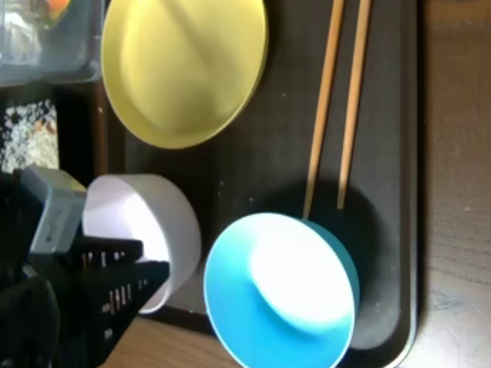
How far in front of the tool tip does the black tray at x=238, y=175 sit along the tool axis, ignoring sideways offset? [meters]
Roughly 0.271 meters.

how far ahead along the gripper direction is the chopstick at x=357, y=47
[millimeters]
Approx. 260 millimeters.

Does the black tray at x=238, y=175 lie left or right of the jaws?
I'd say left.

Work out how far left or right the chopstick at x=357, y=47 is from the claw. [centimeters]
6.1 centimeters right, roughly.

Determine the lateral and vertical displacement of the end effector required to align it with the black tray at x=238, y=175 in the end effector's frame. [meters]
The gripper should go 0.029 meters left and 0.113 meters down.

